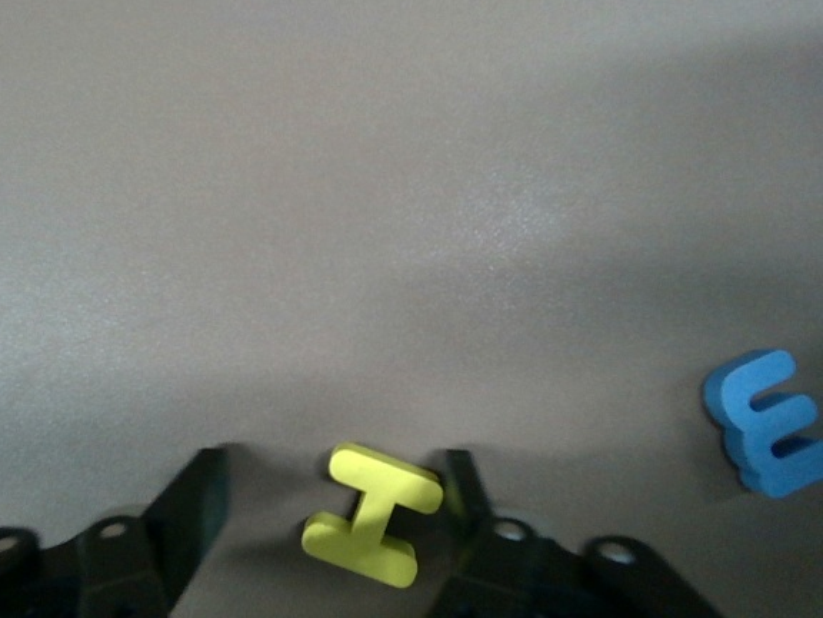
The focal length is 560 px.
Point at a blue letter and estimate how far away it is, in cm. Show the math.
Location: (766, 424)
Edges: (737, 358), (800, 488)
Apparent size = √((800 - 737)² + (488 - 358)²) = 144 px
True size ≈ 3.8 cm
Distance = focal length × true size / apparent size = 560 × 3.8 / 144 = 14.8 cm
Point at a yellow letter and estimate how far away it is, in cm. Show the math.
Location: (373, 515)
Edges: (352, 571), (394, 458)
Apparent size = √((394 - 352)² + (571 - 458)²) = 121 px
True size ≈ 3.1 cm
Distance = focal length × true size / apparent size = 560 × 3.1 / 121 = 14.3 cm
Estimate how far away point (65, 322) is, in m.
0.155
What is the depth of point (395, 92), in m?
0.164
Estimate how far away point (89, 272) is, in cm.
15.7
